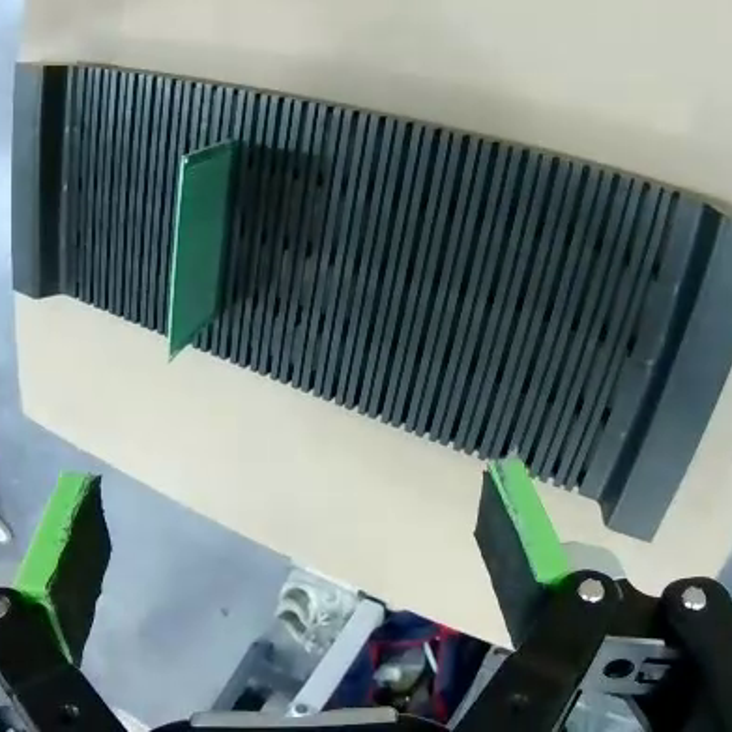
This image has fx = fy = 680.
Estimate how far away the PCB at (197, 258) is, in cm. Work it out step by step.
True size ≈ 12.2 cm
Endpoints: (188, 345), (210, 146)
Size in the image = √((210 - 188)² + (345 - 146)²) = 200 px
Distance from the camera = focal length · true size / size in the image = 680 · 12.2 / 200 = 41.5 cm
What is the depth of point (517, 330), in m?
0.352
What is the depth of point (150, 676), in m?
2.279
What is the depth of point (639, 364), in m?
0.321
